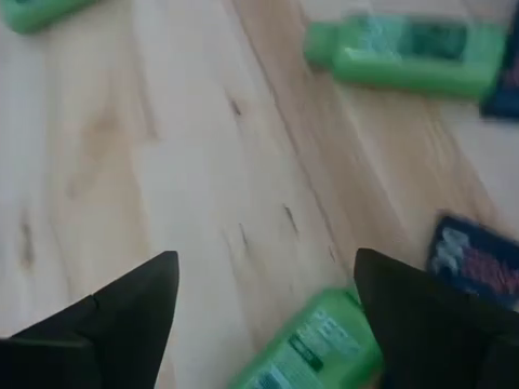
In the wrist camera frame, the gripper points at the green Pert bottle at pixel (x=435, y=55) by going up.
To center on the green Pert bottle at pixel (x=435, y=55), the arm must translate right.
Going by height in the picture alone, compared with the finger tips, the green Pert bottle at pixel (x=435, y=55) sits higher.
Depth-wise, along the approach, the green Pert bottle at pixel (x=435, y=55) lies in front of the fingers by 8.9 centimetres.
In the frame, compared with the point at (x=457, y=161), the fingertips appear lower.
